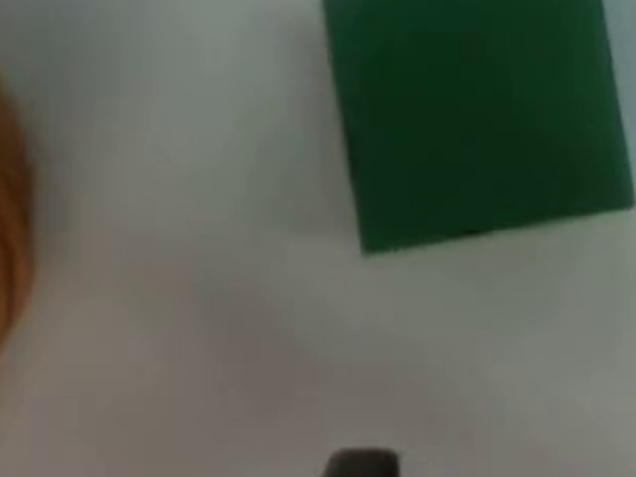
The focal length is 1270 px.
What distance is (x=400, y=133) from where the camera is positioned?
0.22 meters

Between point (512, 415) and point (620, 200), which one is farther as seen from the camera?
point (512, 415)

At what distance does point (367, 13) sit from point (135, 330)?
9.8 centimetres

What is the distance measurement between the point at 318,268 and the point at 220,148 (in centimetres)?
3.4

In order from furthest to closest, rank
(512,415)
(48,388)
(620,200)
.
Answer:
(48,388) → (512,415) → (620,200)

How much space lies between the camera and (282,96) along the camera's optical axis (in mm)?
277

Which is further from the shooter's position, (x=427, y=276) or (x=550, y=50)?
(x=427, y=276)

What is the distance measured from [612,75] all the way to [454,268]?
0.219 ft

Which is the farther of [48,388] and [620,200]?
[48,388]

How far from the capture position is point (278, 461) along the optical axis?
280 mm

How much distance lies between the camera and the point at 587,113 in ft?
0.71

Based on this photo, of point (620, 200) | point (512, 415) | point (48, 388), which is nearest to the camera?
point (620, 200)

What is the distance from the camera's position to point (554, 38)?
21.8 centimetres

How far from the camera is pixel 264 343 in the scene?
28.0 cm

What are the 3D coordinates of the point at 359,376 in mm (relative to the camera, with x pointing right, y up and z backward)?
(9, -30, -276)

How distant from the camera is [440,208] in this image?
223mm

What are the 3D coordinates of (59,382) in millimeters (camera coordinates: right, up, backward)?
(-57, -32, -289)

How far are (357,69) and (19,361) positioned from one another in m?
0.11

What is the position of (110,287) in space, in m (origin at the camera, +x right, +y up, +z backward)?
(-0.045, -0.011, -0.286)

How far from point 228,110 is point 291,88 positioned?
0.01 metres

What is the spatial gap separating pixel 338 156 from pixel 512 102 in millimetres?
63

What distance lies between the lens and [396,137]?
0.23 m

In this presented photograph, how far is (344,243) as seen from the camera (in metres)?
0.28
